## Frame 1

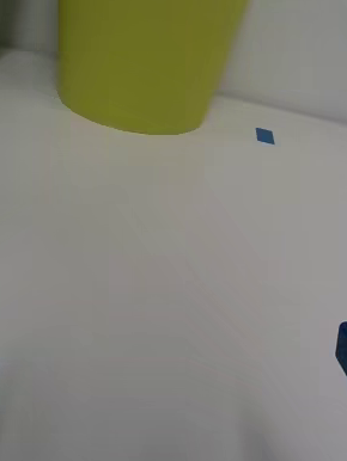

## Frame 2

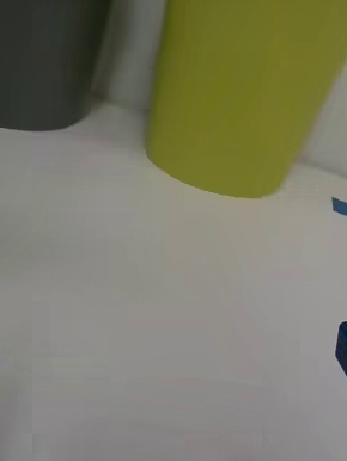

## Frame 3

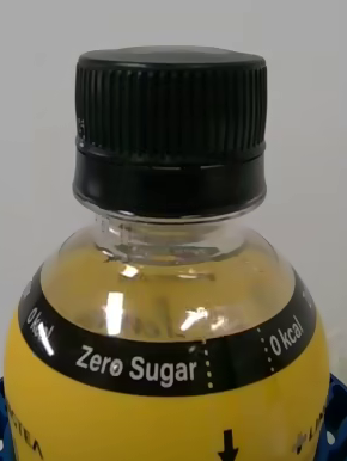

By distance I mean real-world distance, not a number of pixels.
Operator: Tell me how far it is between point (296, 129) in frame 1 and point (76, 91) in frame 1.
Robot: Approximately 26.2 cm.
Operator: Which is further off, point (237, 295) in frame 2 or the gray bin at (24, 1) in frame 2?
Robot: The gray bin at (24, 1) in frame 2, by depth.
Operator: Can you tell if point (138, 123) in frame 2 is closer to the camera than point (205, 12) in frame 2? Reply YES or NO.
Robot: NO
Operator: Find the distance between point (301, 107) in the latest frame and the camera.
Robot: Roughly 39.1 cm.
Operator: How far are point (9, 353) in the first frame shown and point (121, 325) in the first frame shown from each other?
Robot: That's roughly 5.6 cm.
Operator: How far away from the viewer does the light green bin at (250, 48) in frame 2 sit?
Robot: The light green bin at (250, 48) in frame 2 sits about 38.1 cm away.
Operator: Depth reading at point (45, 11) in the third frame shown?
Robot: Roughly 44.0 cm from the viewpoint.
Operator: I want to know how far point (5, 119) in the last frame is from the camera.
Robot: Somewhere near 48.4 cm.
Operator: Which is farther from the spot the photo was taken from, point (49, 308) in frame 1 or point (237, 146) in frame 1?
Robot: Point (237, 146) in frame 1 is deeper.
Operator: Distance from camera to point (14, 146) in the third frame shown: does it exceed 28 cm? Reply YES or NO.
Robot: YES
